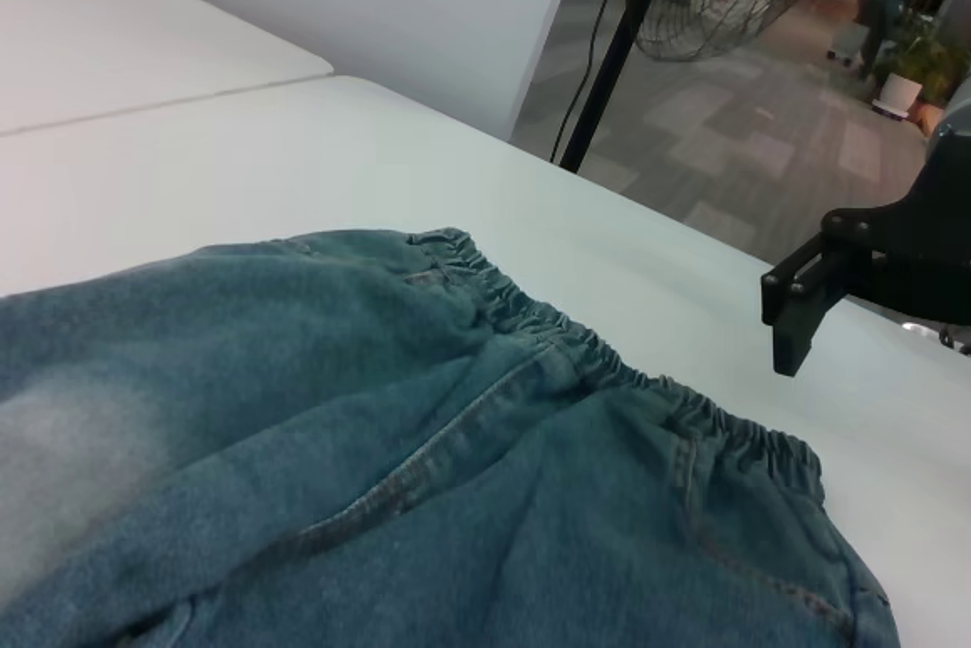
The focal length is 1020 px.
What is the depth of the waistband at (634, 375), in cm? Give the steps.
Real size: about 22.3 cm
Endpoints: (410, 237), (822, 492)
Size in pixels = sqrt((822 - 410)^2 + (492 - 237)^2) = 485 px
Distance from the camera = focal length * real size / size in pixels = 1020 * 22.3 / 485 = 46.9 cm
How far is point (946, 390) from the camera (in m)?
0.667
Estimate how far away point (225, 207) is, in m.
0.544
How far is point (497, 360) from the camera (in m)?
0.430
